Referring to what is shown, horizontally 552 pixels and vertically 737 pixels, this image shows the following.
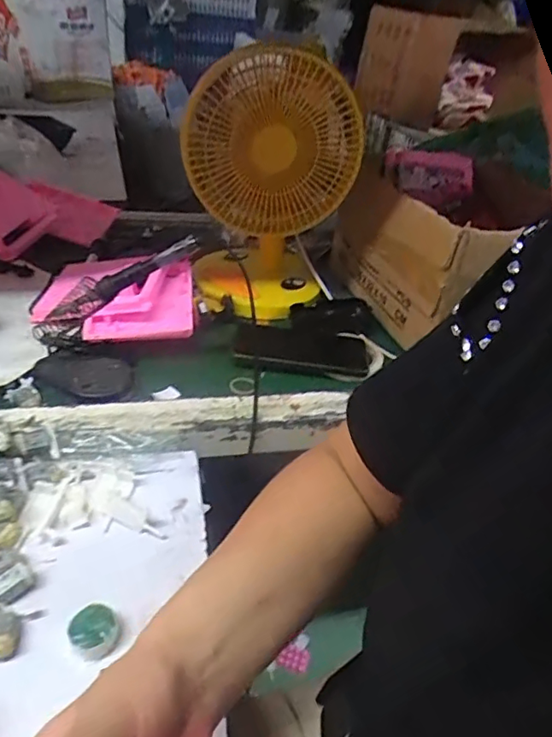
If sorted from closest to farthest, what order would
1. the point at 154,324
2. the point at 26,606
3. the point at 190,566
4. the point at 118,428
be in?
the point at 26,606
the point at 190,566
the point at 118,428
the point at 154,324

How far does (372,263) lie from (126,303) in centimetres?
32.6

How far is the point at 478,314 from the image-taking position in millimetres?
289

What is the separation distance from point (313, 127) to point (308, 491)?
0.467 m

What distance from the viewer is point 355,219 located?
90.1 centimetres

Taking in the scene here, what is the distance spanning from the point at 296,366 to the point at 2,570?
14.93 inches

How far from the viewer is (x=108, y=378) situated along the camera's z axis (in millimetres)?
613

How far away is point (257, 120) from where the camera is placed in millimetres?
640

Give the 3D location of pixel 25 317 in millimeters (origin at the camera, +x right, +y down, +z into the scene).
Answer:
(-322, -65, 713)

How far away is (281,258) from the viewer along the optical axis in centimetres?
88.3

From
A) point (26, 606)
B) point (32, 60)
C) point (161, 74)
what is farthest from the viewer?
point (161, 74)

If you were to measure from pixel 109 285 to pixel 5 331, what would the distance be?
7.94 inches

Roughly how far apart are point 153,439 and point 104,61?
1672mm

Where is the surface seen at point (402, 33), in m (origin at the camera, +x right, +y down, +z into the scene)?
(0.403, -1.061, 1.764)

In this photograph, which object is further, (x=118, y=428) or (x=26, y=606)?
(x=118, y=428)

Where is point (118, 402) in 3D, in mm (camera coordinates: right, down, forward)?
(-167, 36, 587)

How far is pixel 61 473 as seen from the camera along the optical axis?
513mm

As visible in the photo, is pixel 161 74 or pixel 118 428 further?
pixel 161 74

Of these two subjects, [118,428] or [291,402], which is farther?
[291,402]

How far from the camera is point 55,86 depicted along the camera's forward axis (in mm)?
1689

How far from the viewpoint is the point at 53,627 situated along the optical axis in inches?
15.74

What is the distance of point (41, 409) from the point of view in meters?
0.560

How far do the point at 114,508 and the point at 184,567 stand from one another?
0.083m
